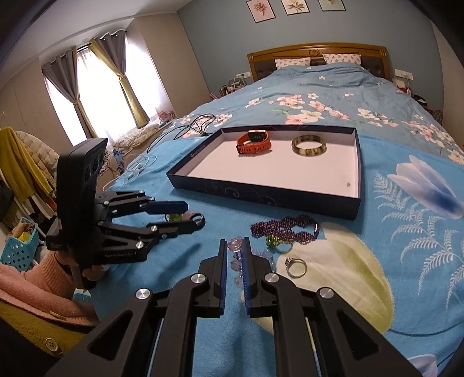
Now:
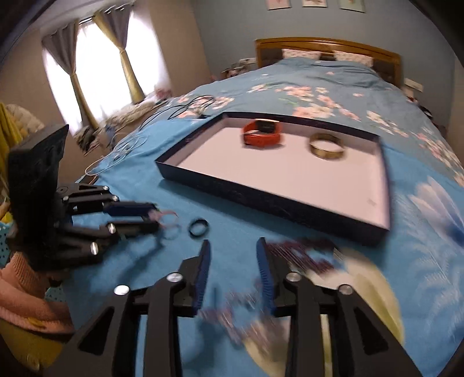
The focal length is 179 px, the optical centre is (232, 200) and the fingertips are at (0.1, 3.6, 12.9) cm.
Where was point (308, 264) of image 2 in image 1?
[291, 237]
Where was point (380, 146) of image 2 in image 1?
[356, 137]
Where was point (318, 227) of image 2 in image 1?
[299, 207]
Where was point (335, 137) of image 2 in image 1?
[317, 136]
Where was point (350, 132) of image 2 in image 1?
[331, 130]
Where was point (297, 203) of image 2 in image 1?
[281, 189]
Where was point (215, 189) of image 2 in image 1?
[216, 190]
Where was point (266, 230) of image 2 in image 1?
[256, 215]
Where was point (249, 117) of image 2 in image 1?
[243, 130]
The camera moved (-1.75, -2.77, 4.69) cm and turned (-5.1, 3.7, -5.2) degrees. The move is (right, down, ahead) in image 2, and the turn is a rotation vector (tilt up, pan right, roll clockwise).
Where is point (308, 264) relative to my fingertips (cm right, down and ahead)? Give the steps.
Same point in image 1: (291, 237)
Lens distortion: too large to triangulate
Depth by eye ≈ 13.3 cm
Right of the camera ≈ 6.3 cm
Down from the camera ≈ 5.3 cm
From the fingertips = (right, down, depth) - fingertips = (6.3, 5.3, 13.3) - (0.1, 3.6, 12.9) = (6.2, 1.7, 0.4) cm
Between the fingers? no
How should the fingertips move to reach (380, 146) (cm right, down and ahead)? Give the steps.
Same point in image 1: (356, 137)
Lens distortion: too large to triangulate
Depth by eye ≈ 18.4 cm
Right of the camera ≈ 21.4 cm
Down from the camera ≈ -7.9 cm
From the fingertips = (right, down, depth) - fingertips = (21.4, -7.9, 18.4) - (0.1, 3.6, 12.9) = (21.3, -11.5, 5.5) cm
Between the fingers? no
